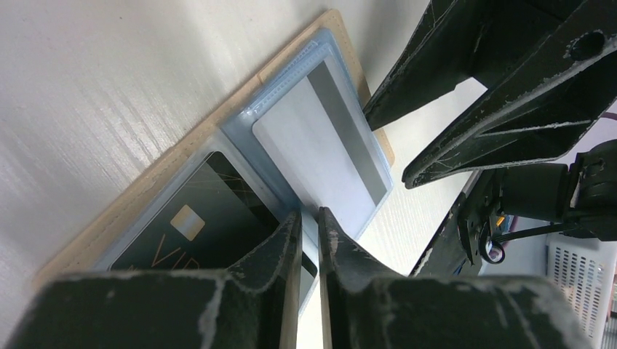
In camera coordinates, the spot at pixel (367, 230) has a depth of 20.1 centimetres.
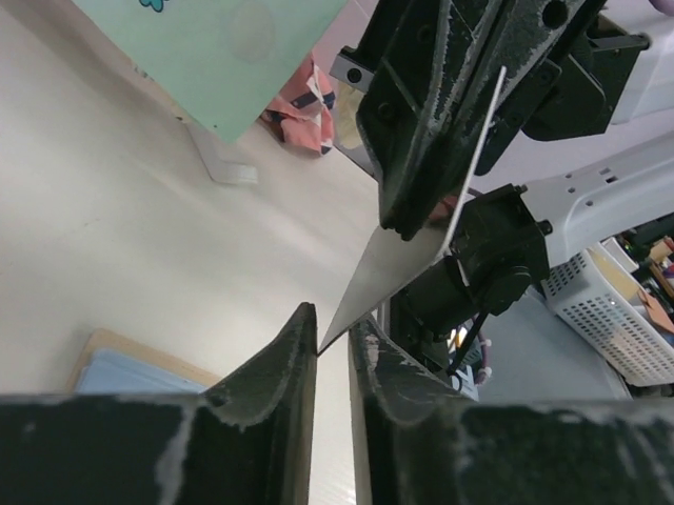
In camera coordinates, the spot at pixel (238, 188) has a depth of 40.0 centimetres.
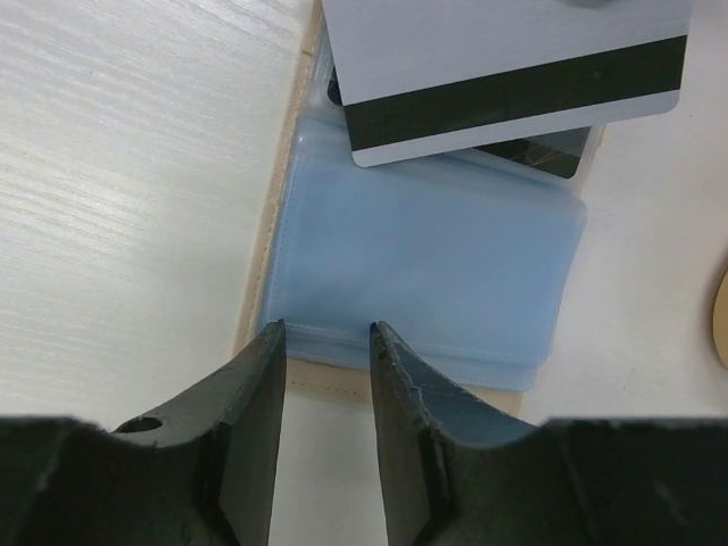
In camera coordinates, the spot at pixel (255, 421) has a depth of 8.7 centimetres.
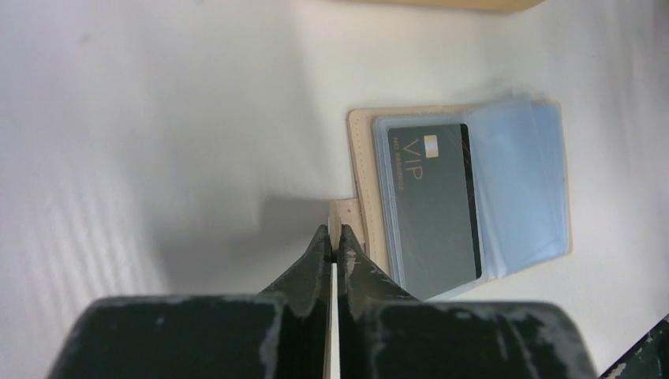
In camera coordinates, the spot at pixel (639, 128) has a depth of 28.8 centimetres.
